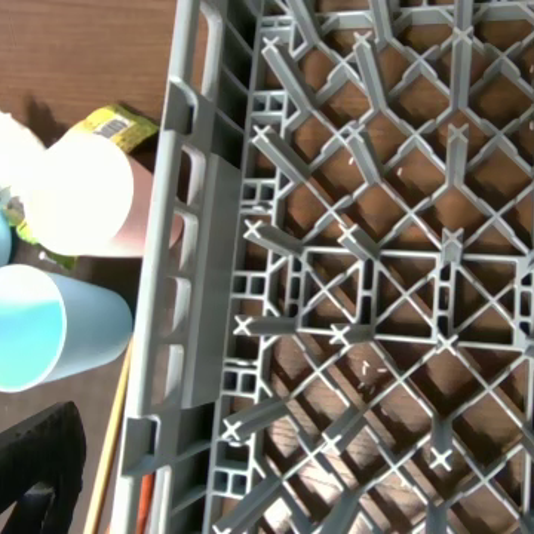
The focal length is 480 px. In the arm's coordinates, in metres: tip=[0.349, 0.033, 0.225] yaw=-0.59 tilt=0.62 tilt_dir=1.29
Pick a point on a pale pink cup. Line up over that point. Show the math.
Pale pink cup: pixel (89, 195)
Spot straight below the gripper: (411, 373)
Gap right in the picture ≈ -0.187 m
Gap up in the picture ≈ 0.107 m
Picture right, in the arm's axes = (cos(yaw), sin(yaw)) = (cos(-0.59), sin(-0.59)) = (0.831, -0.556)
Picture up, in the arm's axes = (-sin(yaw), cos(yaw)) = (0.556, 0.831)
Move = gap right × picture right + gap up × picture up = -0.187 × (0.831, -0.556) + 0.107 × (0.556, 0.831) = (-0.096, 0.193) m
Target = tip + move = (0.349, 0.033) + (-0.096, 0.193) = (0.253, 0.226) m
Distance to move = √((-0.096)² + 0.193²) = 0.216 m
Lined up already (within 0.02 m)? 0.216 ≥ 0.02, so no
